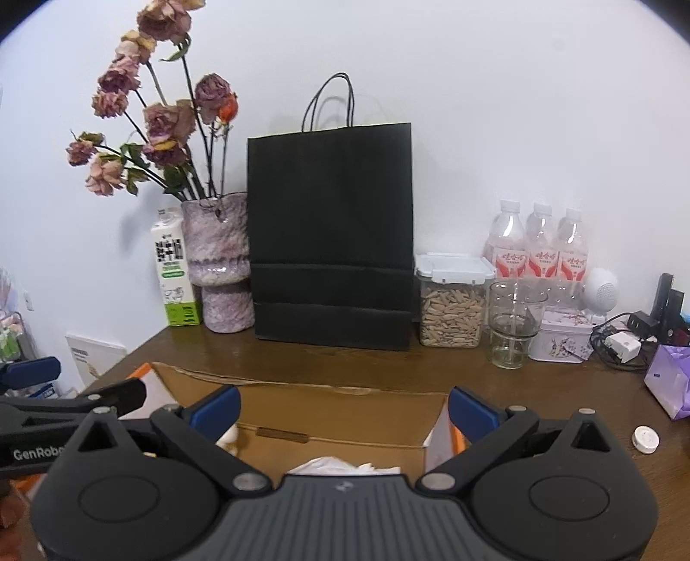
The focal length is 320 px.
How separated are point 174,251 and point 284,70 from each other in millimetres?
396

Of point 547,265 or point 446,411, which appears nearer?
point 446,411

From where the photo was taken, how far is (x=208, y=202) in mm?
452

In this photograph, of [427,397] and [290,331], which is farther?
[290,331]

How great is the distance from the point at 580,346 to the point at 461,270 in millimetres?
228

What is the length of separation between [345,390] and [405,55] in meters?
0.527

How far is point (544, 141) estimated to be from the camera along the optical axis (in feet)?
1.352

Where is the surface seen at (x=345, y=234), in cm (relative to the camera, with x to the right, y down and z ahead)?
(0.0, -10.8, 44.2)

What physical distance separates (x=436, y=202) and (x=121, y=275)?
799mm

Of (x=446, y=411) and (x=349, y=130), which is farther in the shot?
(x=349, y=130)

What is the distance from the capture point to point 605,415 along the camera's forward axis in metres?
0.290

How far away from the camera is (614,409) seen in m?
0.295

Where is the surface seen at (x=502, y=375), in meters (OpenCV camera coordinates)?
(0.217, 0.089, 0.402)

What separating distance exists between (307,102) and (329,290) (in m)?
0.337

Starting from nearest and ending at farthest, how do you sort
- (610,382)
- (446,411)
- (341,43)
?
(446,411)
(610,382)
(341,43)

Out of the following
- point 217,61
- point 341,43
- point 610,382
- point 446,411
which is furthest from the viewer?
point 217,61

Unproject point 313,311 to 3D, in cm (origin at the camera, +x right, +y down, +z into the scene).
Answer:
(-5.0, 0.0, 49.4)

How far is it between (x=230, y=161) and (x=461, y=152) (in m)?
0.419

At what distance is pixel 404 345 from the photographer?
1.565 feet

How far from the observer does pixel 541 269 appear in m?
0.449

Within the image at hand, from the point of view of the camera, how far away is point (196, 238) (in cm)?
47.8

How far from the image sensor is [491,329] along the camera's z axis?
1.416 feet

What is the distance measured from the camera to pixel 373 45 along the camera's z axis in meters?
0.411
